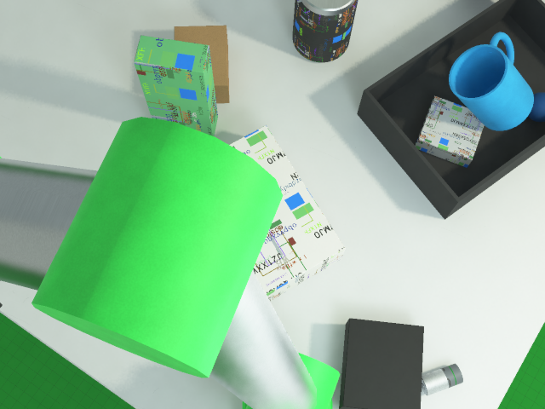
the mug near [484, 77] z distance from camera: 1037 mm
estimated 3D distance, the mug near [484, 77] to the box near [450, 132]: 90 mm
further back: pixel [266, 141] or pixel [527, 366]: pixel [527, 366]
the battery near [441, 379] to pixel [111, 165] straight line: 716 mm
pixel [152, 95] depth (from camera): 968 mm
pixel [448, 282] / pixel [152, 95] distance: 468 mm
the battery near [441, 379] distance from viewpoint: 945 mm
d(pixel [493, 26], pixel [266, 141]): 414 mm
